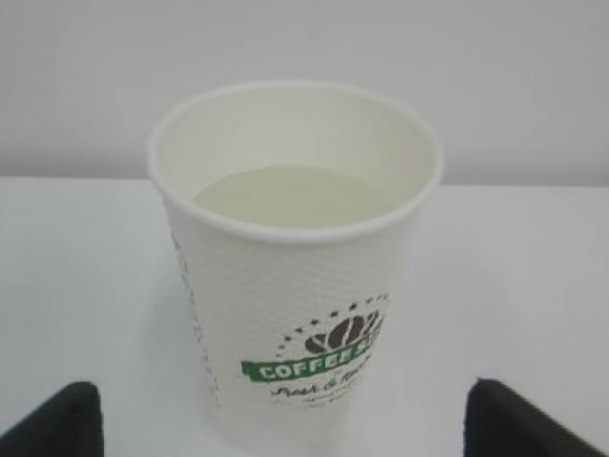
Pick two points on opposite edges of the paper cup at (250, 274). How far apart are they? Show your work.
Physical size ~ 10.8 cm
Edge pixels: (210, 379), (323, 84)
Apparent size = sqrt((323 - 210)**2 + (379 - 84)**2) = 316 px
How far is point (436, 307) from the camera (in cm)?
30.6
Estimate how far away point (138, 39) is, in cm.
35.1
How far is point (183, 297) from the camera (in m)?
0.308
